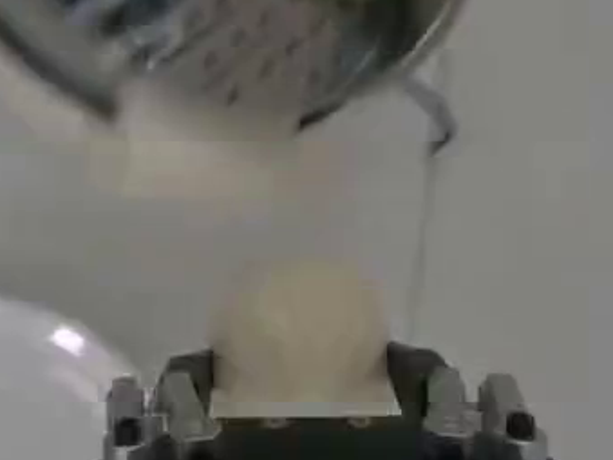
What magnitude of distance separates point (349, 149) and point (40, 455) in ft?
1.132

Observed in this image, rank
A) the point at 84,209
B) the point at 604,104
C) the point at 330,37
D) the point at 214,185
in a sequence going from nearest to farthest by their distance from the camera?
the point at 214,185
the point at 330,37
the point at 84,209
the point at 604,104

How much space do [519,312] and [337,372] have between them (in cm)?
45.3

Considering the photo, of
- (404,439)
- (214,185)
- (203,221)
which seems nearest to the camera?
(404,439)

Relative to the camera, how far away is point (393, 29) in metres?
0.360

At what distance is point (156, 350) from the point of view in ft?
1.429

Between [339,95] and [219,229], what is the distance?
17.3 centimetres

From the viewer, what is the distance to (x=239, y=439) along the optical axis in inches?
5.01

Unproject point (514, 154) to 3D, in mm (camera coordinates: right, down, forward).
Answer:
(205, -74, 594)

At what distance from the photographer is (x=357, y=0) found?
0.369 m

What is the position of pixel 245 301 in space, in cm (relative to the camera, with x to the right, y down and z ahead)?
(-2.1, 2.4, 19.8)

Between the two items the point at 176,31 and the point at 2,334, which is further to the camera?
the point at 2,334

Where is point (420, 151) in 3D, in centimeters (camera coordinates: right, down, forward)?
(10.8, -7.5, 57.1)

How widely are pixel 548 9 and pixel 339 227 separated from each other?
1.103 feet

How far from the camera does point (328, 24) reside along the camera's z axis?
0.366 m

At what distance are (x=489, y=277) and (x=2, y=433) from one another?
435 mm

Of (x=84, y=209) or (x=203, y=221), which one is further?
(x=203, y=221)

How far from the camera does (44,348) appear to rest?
38.1 cm

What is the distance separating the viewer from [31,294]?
39.8 cm

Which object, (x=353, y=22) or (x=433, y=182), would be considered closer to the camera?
(x=353, y=22)

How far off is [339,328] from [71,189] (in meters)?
0.294

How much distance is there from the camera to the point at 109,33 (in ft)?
0.971

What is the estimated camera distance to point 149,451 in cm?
12.0
